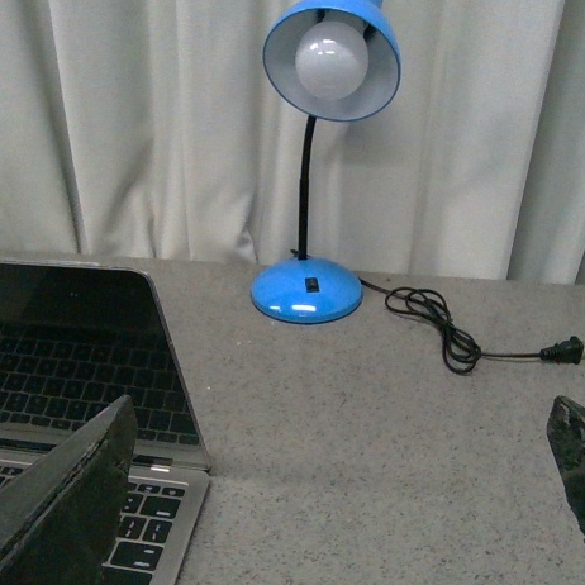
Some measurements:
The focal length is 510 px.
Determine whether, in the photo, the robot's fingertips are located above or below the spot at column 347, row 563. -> Above
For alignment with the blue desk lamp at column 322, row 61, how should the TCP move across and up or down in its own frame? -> Right by 1.6 cm and up by 3.2 cm
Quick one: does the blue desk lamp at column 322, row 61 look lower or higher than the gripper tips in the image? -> Higher
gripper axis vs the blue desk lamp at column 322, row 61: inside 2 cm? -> No
